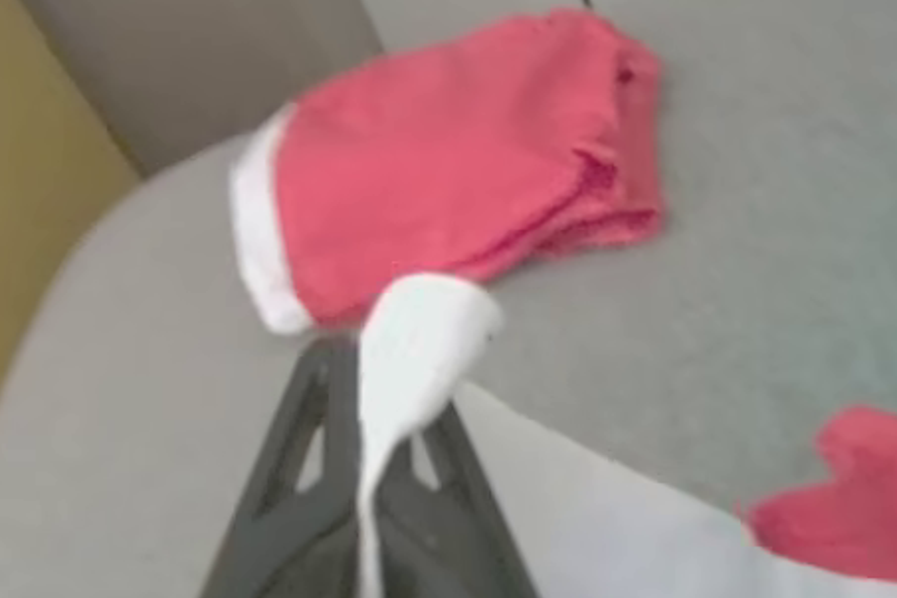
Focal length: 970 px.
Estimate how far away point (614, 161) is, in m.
0.343
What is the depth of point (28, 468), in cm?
41.2
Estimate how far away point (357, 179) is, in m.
0.376
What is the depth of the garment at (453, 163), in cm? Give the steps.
Physical size ~ 17.3 cm
Opposite edges: (231, 227), (656, 105)
Size in pixels = sqrt((656 - 231)**2 + (227 - 105)**2) = 442 px
Distance from the camera = focal length * physical size / size in pixels = 970 * 17.3 / 442 = 38.0 cm
